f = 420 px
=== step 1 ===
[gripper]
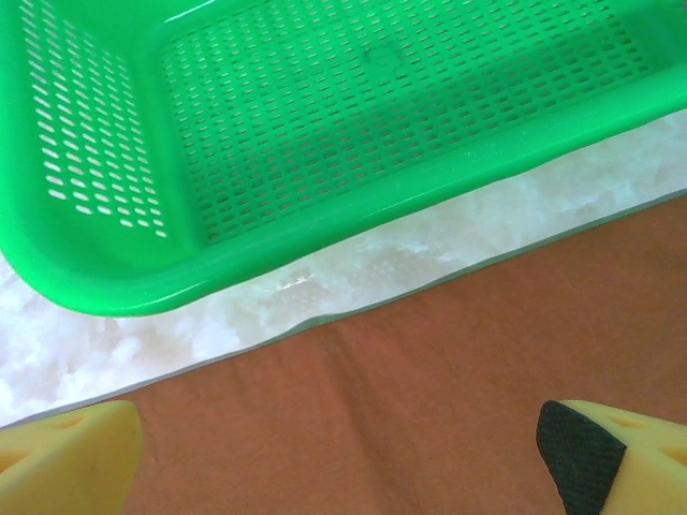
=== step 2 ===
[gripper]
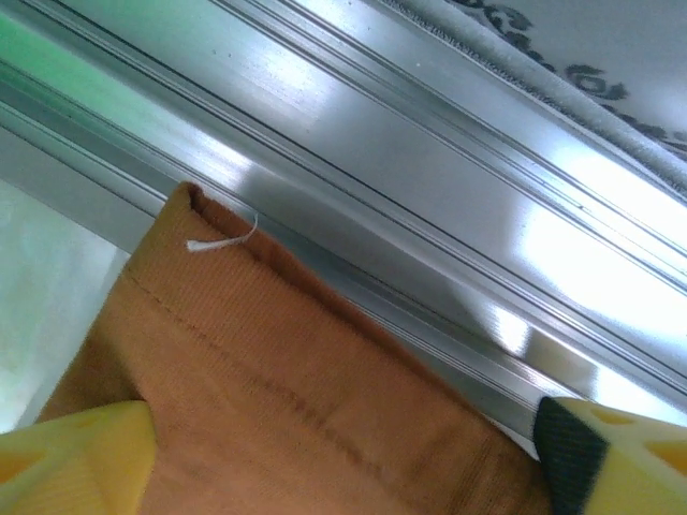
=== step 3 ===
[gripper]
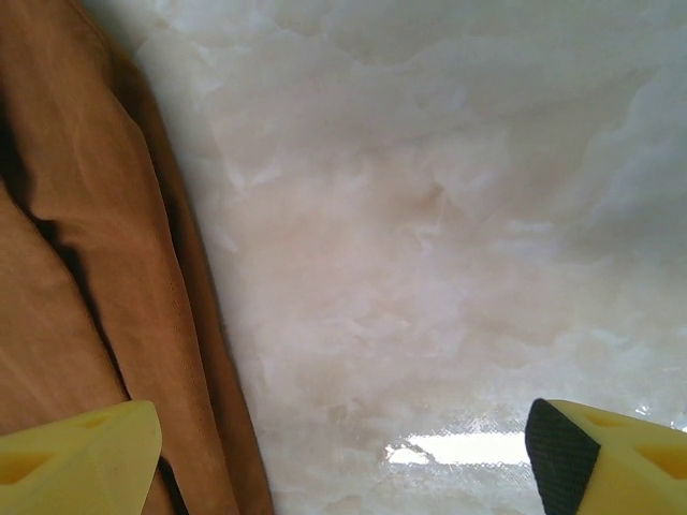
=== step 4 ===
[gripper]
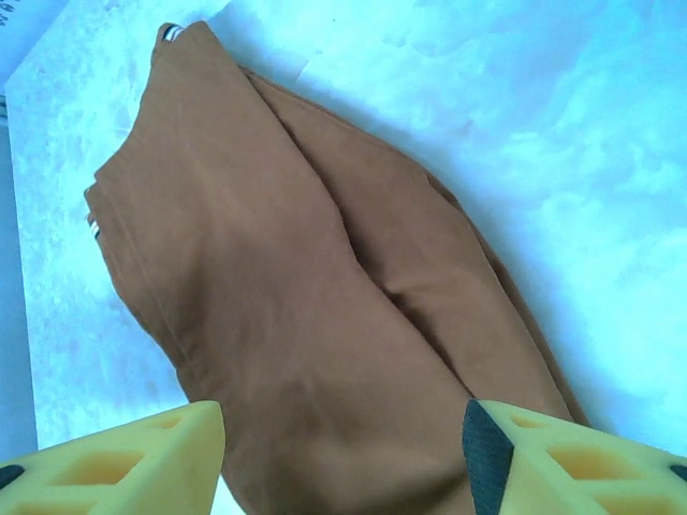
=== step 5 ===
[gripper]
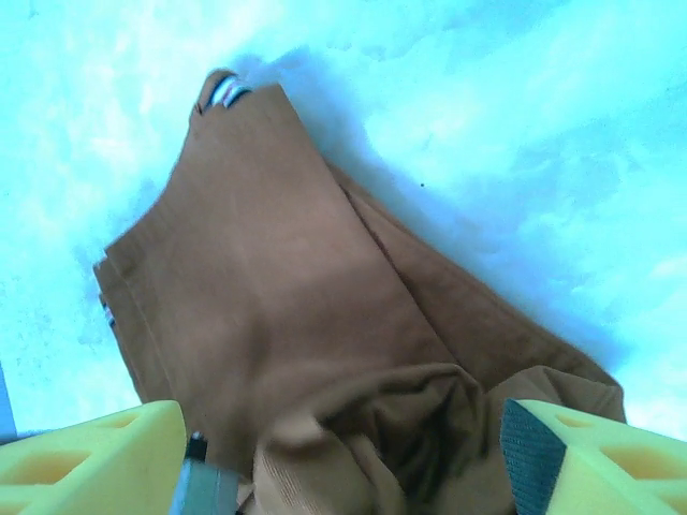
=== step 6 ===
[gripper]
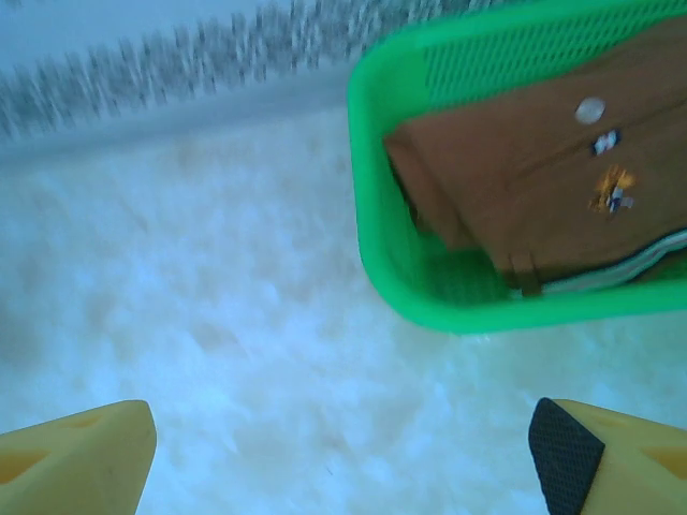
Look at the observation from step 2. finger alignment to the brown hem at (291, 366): left: 1.1 cm, up: 1.7 cm
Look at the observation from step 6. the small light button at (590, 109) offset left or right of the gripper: right: 15.8 cm
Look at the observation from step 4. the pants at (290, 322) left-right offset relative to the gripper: left: 3.6 cm
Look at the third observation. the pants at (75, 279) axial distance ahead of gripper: 8.6 cm
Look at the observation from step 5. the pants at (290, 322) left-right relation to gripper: left
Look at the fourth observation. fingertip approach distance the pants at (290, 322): 17.2 cm
